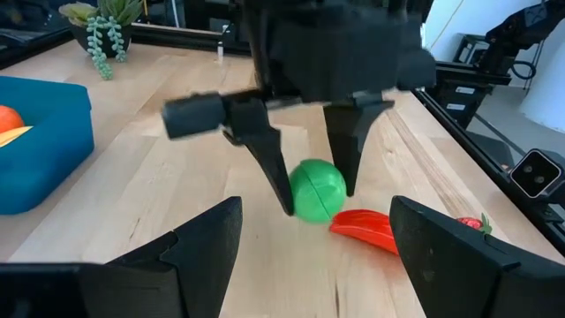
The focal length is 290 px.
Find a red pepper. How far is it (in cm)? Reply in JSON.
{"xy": [364, 224], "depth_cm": 24.4}
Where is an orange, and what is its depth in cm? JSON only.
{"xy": [11, 119], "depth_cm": 27.9}
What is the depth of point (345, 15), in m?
0.12
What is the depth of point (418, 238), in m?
0.08
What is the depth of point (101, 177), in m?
0.28
